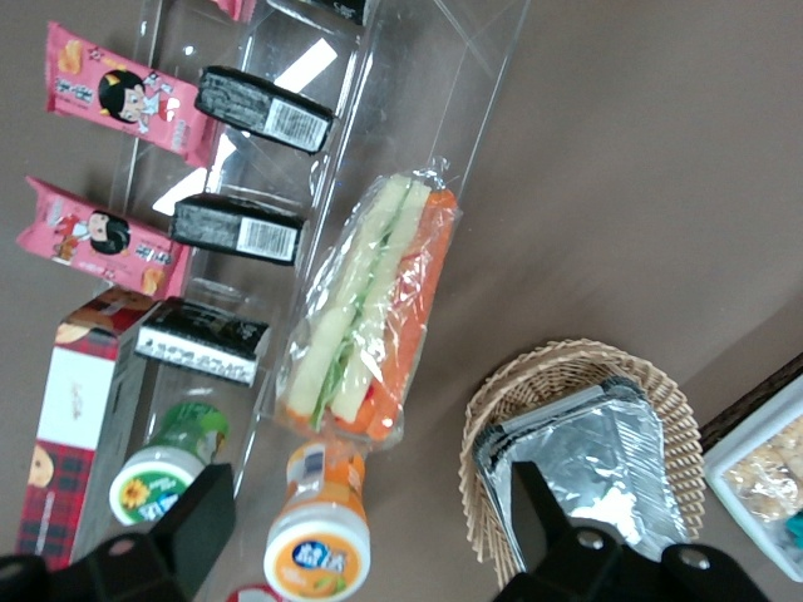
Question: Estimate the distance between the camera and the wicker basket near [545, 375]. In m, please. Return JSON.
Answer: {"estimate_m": 0.474}

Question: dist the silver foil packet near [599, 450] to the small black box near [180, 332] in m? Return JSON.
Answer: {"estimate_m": 0.379}

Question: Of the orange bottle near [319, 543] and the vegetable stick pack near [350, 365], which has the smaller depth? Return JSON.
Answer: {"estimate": "vegetable stick pack"}

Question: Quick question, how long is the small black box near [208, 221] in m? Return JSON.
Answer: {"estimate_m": 0.071}

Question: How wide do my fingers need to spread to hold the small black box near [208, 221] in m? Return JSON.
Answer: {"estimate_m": 0.034}

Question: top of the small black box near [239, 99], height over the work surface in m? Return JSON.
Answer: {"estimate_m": 0.146}

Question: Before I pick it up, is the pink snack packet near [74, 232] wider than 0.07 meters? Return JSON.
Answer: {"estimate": false}

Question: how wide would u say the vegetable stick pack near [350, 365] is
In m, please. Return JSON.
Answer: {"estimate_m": 0.062}

